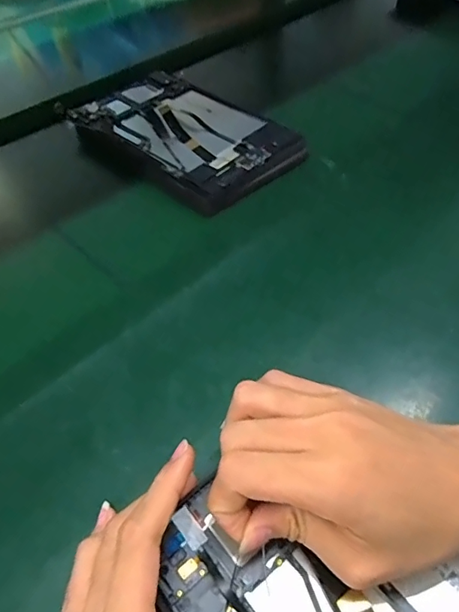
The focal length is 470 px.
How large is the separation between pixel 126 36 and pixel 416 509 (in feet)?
4.111

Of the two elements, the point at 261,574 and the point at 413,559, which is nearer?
the point at 413,559

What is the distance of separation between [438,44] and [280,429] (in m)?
0.836

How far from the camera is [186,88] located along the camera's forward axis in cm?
59.7

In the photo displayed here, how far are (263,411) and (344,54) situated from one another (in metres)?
0.944

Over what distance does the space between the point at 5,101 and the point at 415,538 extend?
4.346 feet

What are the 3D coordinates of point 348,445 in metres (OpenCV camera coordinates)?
(0.056, 0.065, 0.220)

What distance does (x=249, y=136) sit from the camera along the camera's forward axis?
51.7 centimetres

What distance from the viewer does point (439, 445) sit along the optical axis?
0.241 metres

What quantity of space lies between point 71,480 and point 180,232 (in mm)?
252

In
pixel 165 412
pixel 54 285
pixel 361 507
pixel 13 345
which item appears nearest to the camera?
pixel 361 507

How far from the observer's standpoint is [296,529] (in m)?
0.232

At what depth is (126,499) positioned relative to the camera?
0.964 feet

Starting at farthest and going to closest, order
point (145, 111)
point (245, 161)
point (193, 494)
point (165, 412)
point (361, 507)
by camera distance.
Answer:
point (145, 111) → point (245, 161) → point (165, 412) → point (193, 494) → point (361, 507)

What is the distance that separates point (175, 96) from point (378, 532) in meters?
0.539

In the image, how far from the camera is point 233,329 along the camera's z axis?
0.383m

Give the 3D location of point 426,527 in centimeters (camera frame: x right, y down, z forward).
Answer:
(9.2, 10.4, 22.0)

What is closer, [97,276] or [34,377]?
[34,377]

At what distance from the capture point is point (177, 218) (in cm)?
48.0

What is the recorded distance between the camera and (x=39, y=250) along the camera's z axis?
44.6 centimetres

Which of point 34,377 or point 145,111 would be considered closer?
point 34,377

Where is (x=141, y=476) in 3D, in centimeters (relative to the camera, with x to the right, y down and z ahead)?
(-5.7, 11.1, 30.4)

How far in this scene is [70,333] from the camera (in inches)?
15.12
